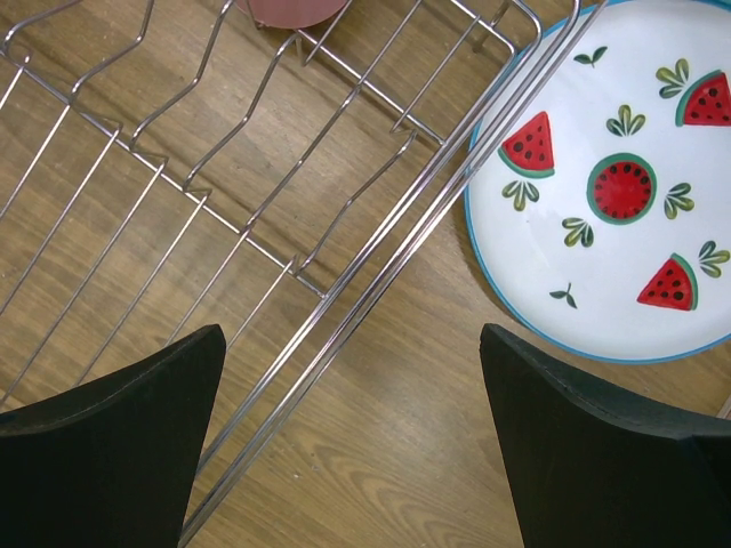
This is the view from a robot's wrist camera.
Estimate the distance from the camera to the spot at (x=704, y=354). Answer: 28.3 centimetres
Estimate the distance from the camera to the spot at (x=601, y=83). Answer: 25.7 centimetres
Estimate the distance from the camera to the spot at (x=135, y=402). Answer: 9.4 centimetres
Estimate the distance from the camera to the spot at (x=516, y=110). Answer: 25.6 centimetres
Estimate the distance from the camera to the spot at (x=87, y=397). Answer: 8.8 centimetres
